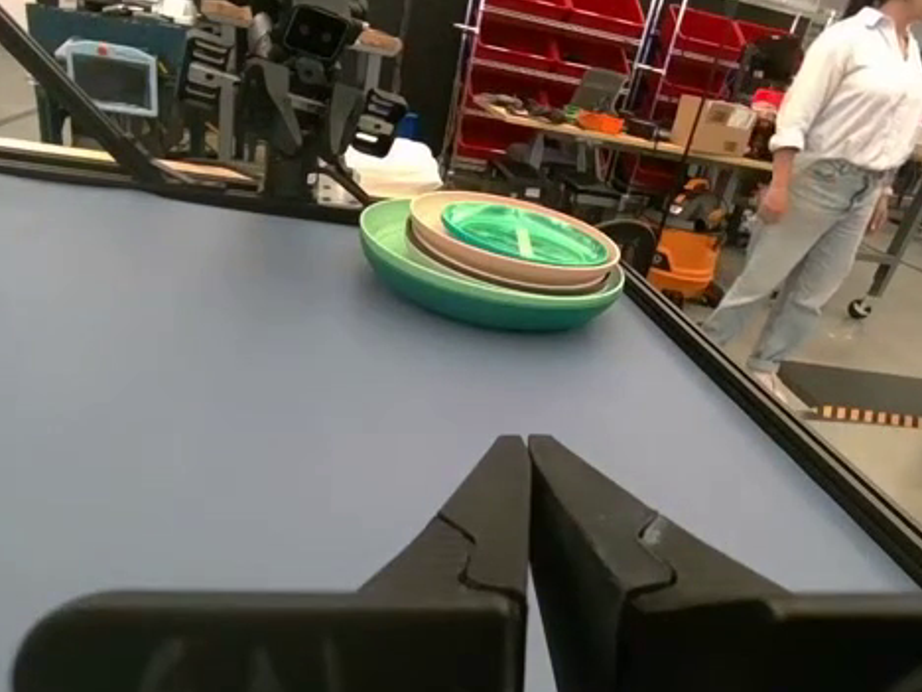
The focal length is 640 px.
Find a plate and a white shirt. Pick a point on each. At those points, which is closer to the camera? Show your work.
Plate: at (564, 276), depth ≈ 51.2 cm
White shirt: at (857, 101), depth ≈ 180.6 cm
Comparison: 51.2 < 180.6
Answer: plate
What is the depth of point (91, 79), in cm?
220.1
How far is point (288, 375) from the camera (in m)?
0.407
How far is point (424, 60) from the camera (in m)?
3.632
